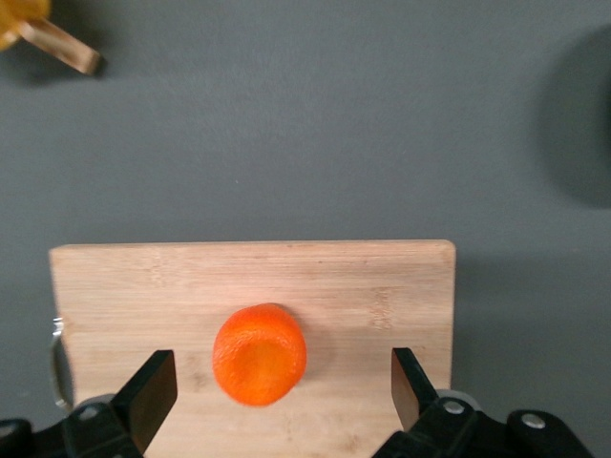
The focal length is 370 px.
1. Is the gripper lined up with the orange at (260, 358) to within 2 cm?
no
2. Is the gripper lined up with the cutting board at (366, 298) to within 3.5 cm?
no
3. 20 cm forward along the gripper axis — would that still leave it short of the cutting board?
no
